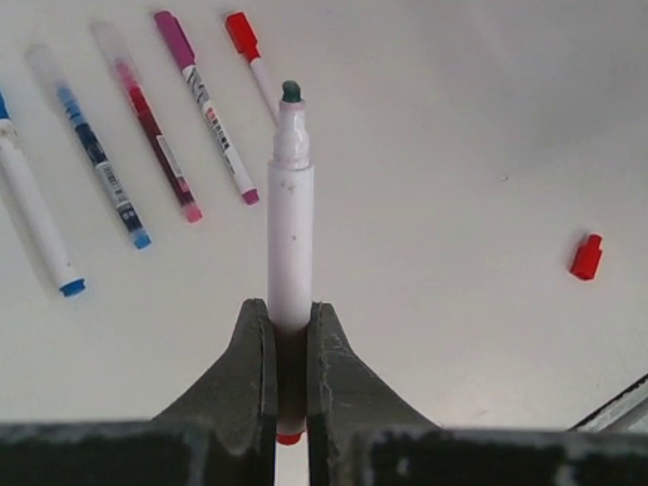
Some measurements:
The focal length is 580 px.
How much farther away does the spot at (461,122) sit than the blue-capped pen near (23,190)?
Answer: ~9.9cm
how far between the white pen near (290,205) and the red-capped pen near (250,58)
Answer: ~31.0cm
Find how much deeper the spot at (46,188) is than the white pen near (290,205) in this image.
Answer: ~23.5cm
